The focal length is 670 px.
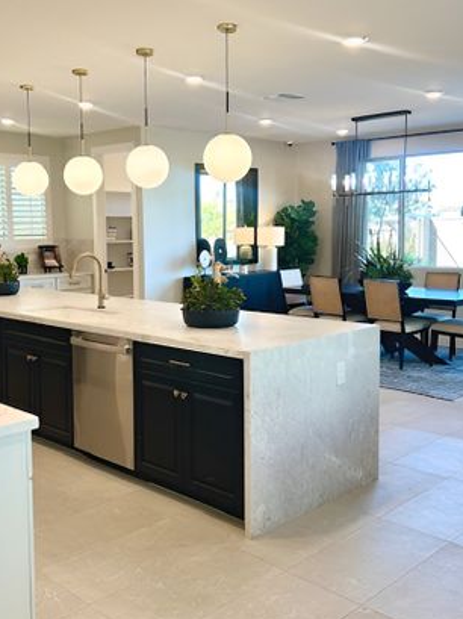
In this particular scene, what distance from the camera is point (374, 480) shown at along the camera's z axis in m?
3.94

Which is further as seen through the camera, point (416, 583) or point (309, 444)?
point (309, 444)

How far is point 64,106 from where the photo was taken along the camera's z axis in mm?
6560

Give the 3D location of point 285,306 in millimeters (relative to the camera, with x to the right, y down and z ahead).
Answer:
(694, -44, 8738)

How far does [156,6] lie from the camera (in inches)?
141

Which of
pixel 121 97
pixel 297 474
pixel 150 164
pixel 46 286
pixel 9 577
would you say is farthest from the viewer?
pixel 46 286

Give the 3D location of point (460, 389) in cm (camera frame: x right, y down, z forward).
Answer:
(204, 71, 609)

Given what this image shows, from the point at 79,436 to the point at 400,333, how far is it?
12.3 feet

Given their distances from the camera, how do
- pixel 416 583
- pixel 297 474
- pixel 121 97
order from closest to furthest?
pixel 416 583
pixel 297 474
pixel 121 97

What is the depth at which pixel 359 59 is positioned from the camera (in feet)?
15.7

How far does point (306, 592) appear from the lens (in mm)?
2759

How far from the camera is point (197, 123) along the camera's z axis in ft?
25.2

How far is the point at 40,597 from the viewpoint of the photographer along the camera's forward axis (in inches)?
107

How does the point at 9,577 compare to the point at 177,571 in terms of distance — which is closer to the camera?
the point at 9,577

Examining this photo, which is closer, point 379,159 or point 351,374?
point 351,374

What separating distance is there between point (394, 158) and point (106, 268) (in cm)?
402

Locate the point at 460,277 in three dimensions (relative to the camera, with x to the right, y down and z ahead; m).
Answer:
(2.72, -0.38, 8.06)

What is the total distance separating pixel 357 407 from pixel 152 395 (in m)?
1.14

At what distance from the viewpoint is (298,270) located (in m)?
9.41

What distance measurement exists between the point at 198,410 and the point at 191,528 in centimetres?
57

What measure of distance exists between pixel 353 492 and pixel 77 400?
5.70 ft

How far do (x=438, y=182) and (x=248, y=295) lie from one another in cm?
280

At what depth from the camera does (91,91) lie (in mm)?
5842
